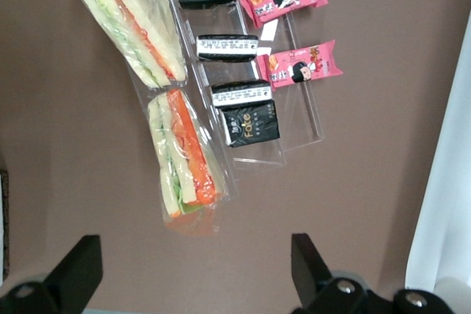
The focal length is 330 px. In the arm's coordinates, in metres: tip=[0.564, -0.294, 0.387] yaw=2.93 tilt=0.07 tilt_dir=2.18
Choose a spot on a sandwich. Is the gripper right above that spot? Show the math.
Sandwich: at (187, 160)
Where the gripper would land: (201, 147)
Error right in the image ≈ -0.015 m
Error up in the image ≈ -0.010 m
Image right, in the arm's axes = (cos(yaw), sin(yaw)) = (cos(2.93), sin(2.93)) = (-0.978, 0.210)
Image up, in the arm's axes = (-sin(yaw), cos(yaw)) = (-0.210, -0.978)
Move = error right * image right + error up * image up = -0.015 * (-0.978, 0.210) + (-0.010) * (-0.210, -0.978) = (0.017, 0.007) m
Goal = tip + move = (0.564, -0.294) + (0.017, 0.007) = (0.581, -0.287) m
Distance to move = sqrt(0.017^2 + 0.007^2) = 0.018 m
Lined up (within 0.02 m)? 0.018 < 0.02, so yes
